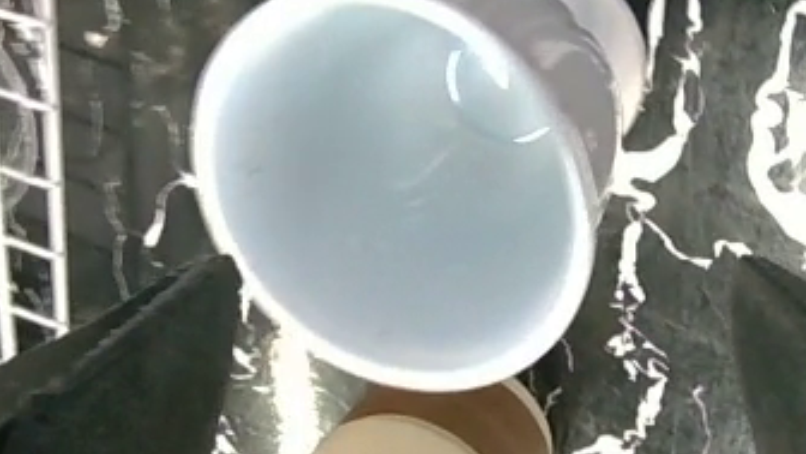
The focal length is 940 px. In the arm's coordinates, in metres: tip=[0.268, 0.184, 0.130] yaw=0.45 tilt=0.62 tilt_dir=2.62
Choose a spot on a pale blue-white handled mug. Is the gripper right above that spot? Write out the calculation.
Pale blue-white handled mug: pixel (399, 174)
Where the gripper would land: (650, 80)
Offset right in the image: about -0.051 m
Offset up in the image: about -0.015 m
Image right, in the arm's axes = (cos(yaw), sin(yaw)) = (cos(0.45), sin(0.45)) = (0.900, 0.435)
Image up, in the arm's axes = (-sin(yaw), cos(yaw)) = (-0.435, 0.900)
Move = offset right * image right + offset up * image up = -0.051 * (0.900, 0.435) + (-0.015) * (-0.435, 0.900) = (-0.039, -0.036) m
New position = tip + move = (0.268, 0.184) + (-0.039, -0.036) = (0.229, 0.148) m
Distance to move = sqrt((-0.039)^2 + (-0.036)^2) = 0.053 m
Lined up (within 0.02 m)? 0.053 >= 0.02, so no
